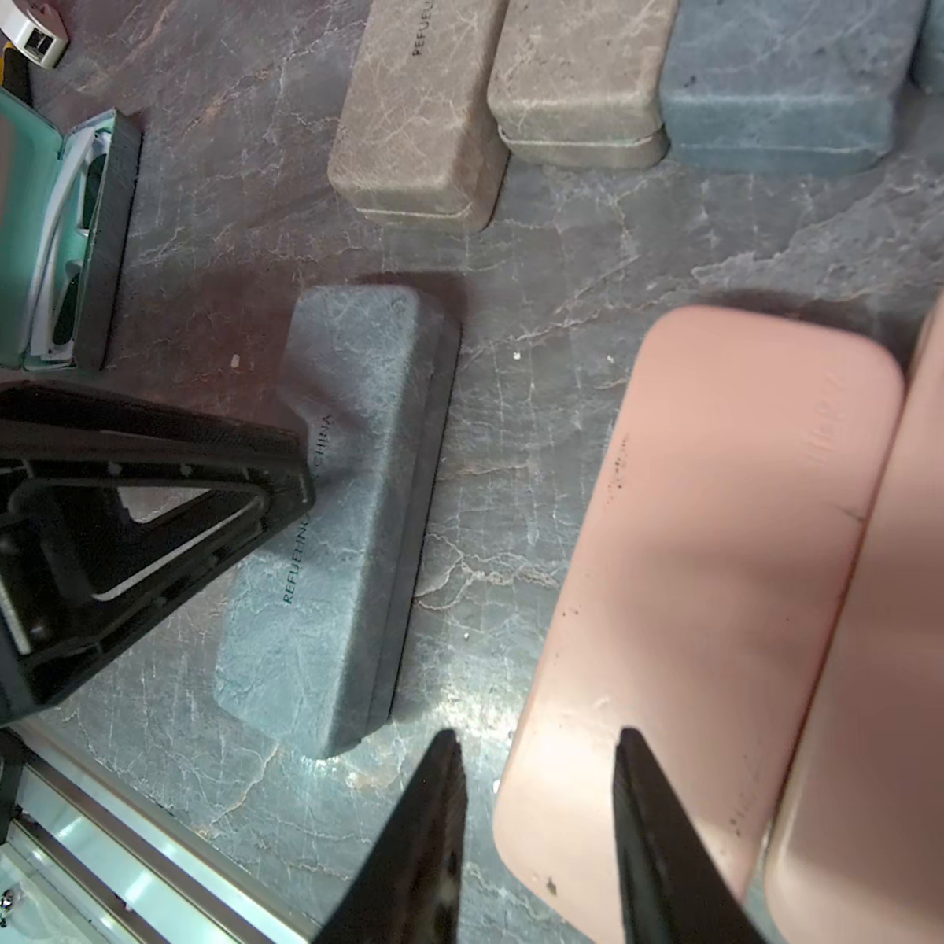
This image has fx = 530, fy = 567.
> Side offset from my fingertips to the pink case at pixel <761, 404>, in centimeters? Digits only. Count left as positive.
-5.9
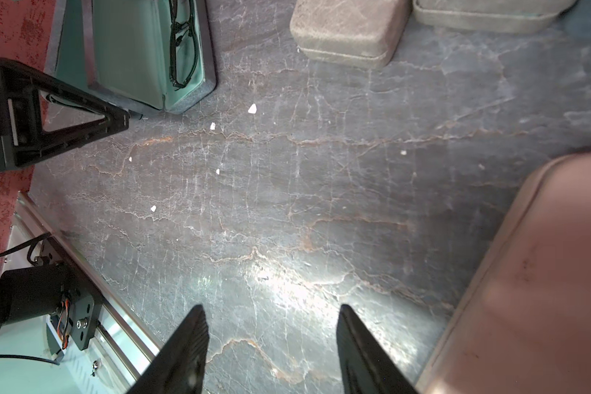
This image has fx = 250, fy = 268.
> Side offset from my fingertips to the teal case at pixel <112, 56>, in centimeters? Digits only. Positive means left.
+15.1
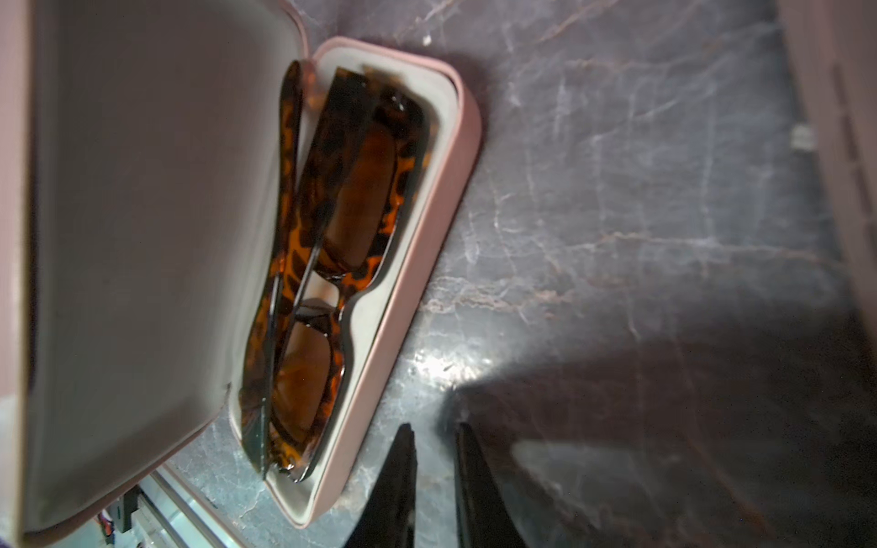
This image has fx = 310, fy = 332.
> Side offset from my fingertips to the lid at pixel <160, 78>, in centimeters? Digits only. Count left as positive.
+7.4
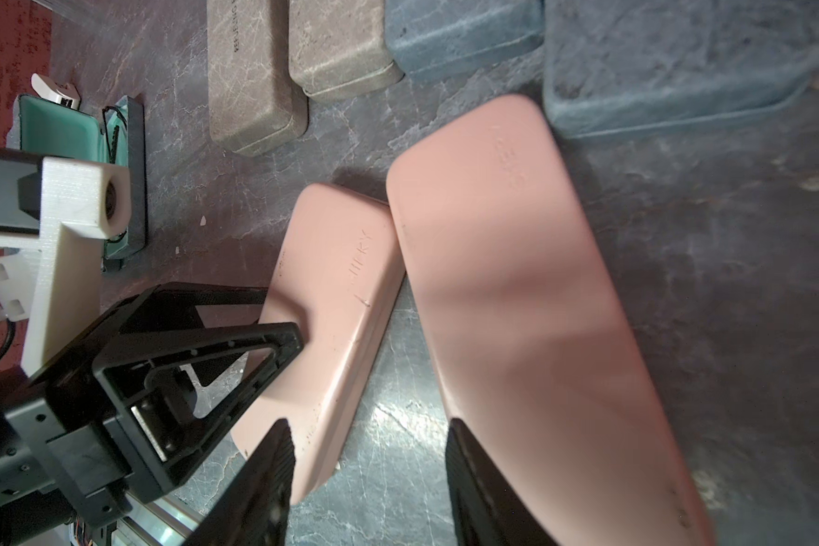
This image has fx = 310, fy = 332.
> Side offset from my fingertips to the pink case at pixel <541, 372>, in centimeters? Digits only. Count left as positive.
-6.0
